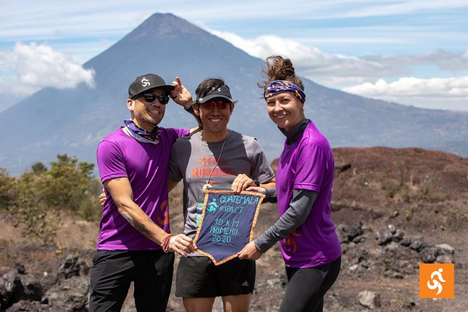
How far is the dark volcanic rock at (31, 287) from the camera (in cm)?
616.8
